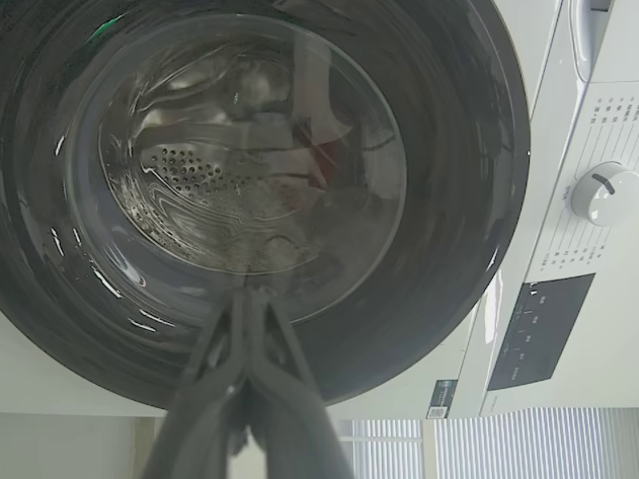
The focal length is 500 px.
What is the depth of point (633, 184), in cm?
45.8
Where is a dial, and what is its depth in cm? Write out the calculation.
Pixel: (607, 192)
Edge pixels: (591, 222), (622, 166)
Apparent span = sqrt((622 - 591)**2 + (222 - 166)**2) = 64 px
Real span ~ 5.6 cm
Depth = focal length * real span / apparent span = 500 * 5.6 / 64 = 43.8 cm
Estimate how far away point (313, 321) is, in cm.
51.5
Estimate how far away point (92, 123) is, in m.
0.440
